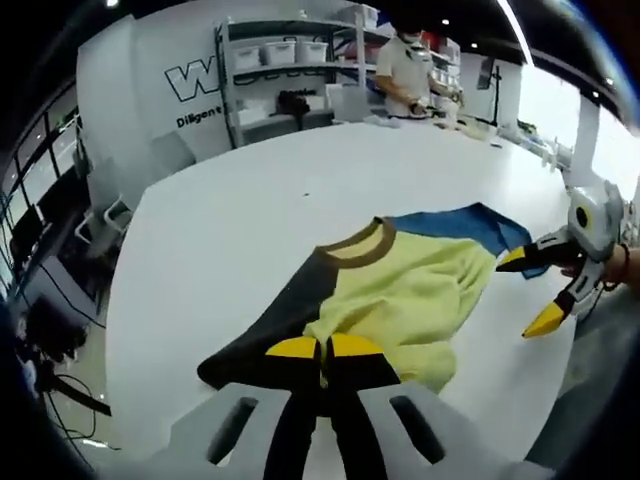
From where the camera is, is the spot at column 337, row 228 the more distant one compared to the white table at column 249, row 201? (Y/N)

N

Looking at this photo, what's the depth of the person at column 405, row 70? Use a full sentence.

The depth at the person at column 405, row 70 is 39.9 inches.

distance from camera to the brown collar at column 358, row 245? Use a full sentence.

From the lens, the brown collar at column 358, row 245 is about 12.2 inches away.

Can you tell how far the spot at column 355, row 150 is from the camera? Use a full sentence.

The estimated depth of the spot at column 355, row 150 from the camera is 26.1 inches.

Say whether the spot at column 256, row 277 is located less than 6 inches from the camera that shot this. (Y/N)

N

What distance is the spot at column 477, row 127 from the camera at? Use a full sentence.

From the lens, the spot at column 477, row 127 is about 50.2 inches away.

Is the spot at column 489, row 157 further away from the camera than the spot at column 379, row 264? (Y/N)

Y

